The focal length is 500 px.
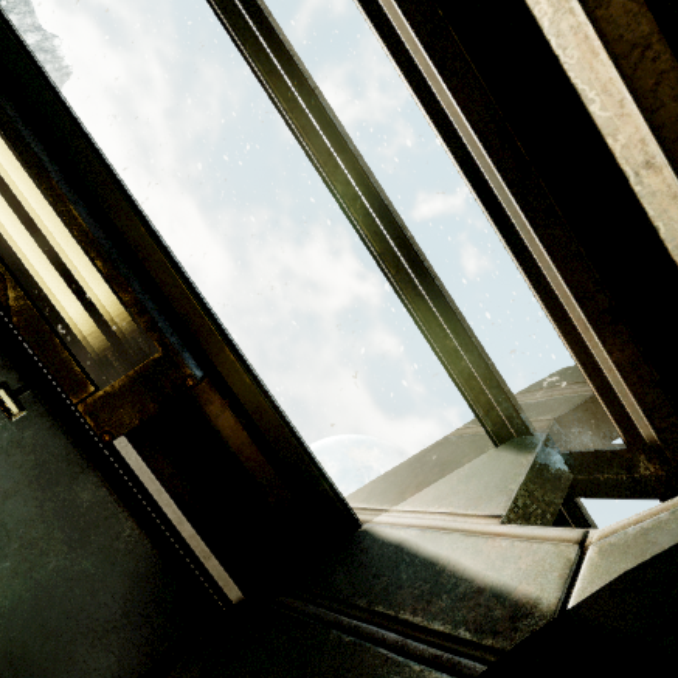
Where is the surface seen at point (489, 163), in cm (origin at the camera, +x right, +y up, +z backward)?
(41, 48, -131)

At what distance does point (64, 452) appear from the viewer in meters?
1.76

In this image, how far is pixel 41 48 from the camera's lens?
42.0 m

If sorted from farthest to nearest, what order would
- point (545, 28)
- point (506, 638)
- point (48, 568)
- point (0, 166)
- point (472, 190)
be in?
1. point (48, 568)
2. point (0, 166)
3. point (472, 190)
4. point (506, 638)
5. point (545, 28)

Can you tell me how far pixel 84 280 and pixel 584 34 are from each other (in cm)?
156

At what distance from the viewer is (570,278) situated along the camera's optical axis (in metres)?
1.35

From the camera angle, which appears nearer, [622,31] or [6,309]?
[622,31]

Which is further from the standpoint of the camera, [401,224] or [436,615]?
[401,224]

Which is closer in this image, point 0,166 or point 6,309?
point 0,166

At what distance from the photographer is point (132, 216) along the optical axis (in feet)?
5.46

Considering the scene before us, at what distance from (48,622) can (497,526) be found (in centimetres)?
144

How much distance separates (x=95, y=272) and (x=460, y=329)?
1245 millimetres

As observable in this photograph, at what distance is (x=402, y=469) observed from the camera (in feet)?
6.87

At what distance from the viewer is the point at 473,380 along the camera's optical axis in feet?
5.80

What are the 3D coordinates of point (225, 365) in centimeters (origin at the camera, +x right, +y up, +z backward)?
(-40, -9, -177)

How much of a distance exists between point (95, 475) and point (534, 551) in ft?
4.78

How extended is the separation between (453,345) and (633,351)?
1.81 feet

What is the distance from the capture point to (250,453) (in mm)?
1837

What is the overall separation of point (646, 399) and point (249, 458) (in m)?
1.29

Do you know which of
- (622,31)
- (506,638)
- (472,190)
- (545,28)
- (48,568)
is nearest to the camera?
(622,31)

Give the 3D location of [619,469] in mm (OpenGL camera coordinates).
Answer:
(885, -406, -1603)

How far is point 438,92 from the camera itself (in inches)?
50.8

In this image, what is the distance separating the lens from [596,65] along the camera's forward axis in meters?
1.05
